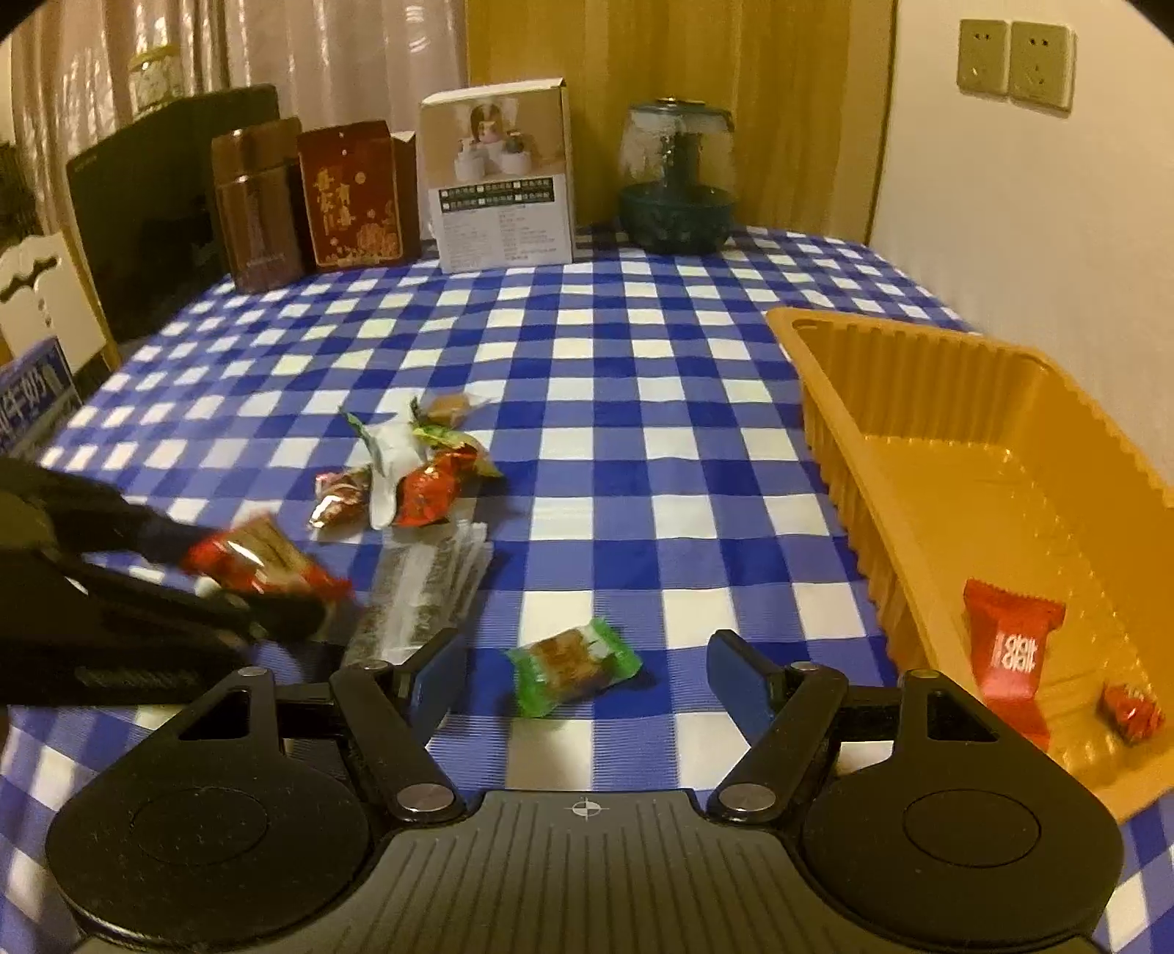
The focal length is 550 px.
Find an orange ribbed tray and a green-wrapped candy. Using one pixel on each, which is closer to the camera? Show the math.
Orange ribbed tray: at (917, 412), depth ≈ 27.7 cm
Green-wrapped candy: at (572, 665), depth ≈ 17.7 cm
Compare the depths: 17.7 < 27.7
Answer: green-wrapped candy
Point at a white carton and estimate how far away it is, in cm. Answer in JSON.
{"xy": [498, 183], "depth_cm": 43.7}
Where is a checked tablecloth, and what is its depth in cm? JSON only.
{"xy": [588, 351], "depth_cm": 36.3}
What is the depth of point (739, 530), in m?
0.24
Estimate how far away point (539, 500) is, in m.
0.26
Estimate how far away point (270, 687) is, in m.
0.08
